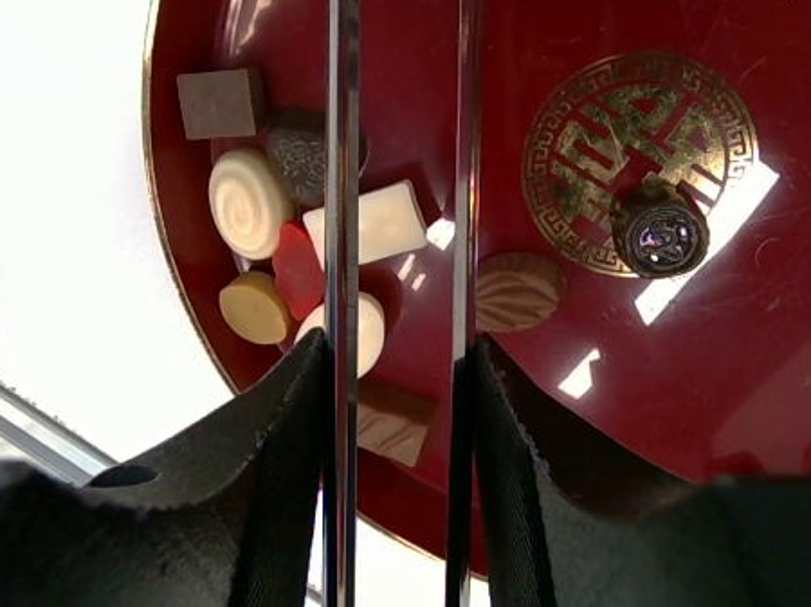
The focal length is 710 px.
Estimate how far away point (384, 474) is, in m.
0.263
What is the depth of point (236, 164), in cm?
22.8
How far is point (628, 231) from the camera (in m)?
0.209
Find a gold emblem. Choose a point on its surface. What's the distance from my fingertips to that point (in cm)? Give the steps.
Where the fingertips would meet: pixel (398, 349), depth ≈ 14.9 cm
Gold emblem: pixel (635, 116), depth ≈ 21.1 cm
Ahead = object depth - fingertip depth = 21.1 - 14.9 = 6.2 cm
Right of the fingertips ≈ 7.0 cm
Down from the fingertips ≈ -6.2 cm
Distance = sqrt(ahead^2 + right^2 + down^2) = sqrt(6.2^2 + 7.0^2 + (-6.2)^2) = 11.2 cm
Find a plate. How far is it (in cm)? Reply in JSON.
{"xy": [739, 17], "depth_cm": 19.7}
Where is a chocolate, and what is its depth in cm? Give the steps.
Pixel: (222, 103)
Edges: (181, 107), (263, 101)
Size in pixels = sqrt((263 - 181)^2 + (107 - 101)^2) = 82 px
Physical size ≈ 2.6 cm
Depth = focal length * physical size / size in pixels = 710 * 2.6 / 82 = 22.5 cm
